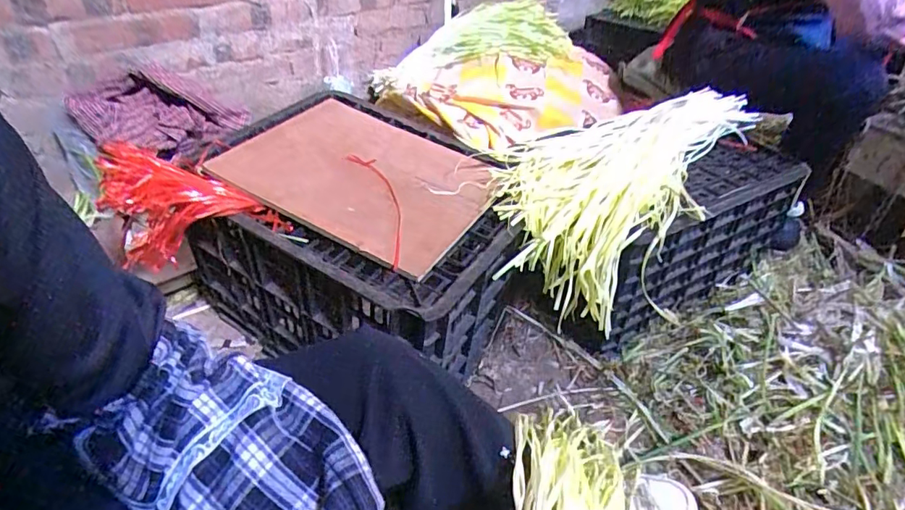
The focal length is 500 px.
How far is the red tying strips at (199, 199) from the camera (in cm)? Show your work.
Opposite edges: (101, 146), (292, 230)
Physical size ≈ 28.3 cm
Apparent size = sqrt((292 - 101)^2 + (230 - 146)^2) = 209 px
Depth = focal length * physical size / apparent size = 500 * 28.3 / 209 = 67.7 cm
